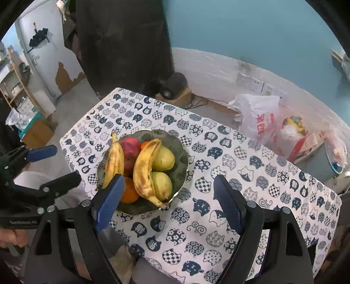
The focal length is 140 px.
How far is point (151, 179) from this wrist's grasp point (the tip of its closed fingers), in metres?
0.125

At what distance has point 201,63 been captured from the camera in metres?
0.781

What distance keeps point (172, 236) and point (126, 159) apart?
0.639ft

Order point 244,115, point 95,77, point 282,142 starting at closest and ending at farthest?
point 282,142
point 244,115
point 95,77

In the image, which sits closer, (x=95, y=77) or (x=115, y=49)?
(x=115, y=49)

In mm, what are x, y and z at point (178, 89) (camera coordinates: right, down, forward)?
(68, -372, 910)

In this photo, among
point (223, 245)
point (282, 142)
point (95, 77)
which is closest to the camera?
point (223, 245)

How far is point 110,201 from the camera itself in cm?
8.3

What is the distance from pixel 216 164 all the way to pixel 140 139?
0.223 metres

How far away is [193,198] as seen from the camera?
10.96 inches

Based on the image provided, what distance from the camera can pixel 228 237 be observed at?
0.228 metres

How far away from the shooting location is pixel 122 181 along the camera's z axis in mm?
112

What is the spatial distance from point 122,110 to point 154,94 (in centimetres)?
48.5

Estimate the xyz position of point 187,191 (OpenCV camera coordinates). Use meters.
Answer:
(0.041, 0.115, 0.291)

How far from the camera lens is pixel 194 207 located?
0.883 ft

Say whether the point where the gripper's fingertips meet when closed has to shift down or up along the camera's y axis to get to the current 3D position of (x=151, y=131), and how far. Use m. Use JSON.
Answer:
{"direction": "up", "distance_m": 0.066}

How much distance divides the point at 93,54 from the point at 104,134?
51.3 cm

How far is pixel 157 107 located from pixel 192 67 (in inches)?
22.89

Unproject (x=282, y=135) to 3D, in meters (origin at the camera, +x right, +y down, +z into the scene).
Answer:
(0.565, -0.029, 0.492)

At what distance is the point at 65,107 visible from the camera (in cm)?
148.3

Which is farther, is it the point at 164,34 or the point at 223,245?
the point at 164,34

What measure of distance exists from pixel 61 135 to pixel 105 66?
3.389 ft

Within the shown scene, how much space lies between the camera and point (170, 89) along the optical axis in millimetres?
856

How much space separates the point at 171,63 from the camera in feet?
3.002

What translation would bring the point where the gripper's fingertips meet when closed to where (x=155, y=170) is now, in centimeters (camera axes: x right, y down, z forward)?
(-3.5, 3.5, 18.9)

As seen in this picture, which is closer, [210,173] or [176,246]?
[176,246]

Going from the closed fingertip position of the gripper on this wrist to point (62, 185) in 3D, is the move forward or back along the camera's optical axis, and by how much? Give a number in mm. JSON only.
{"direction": "back", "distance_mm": 28}
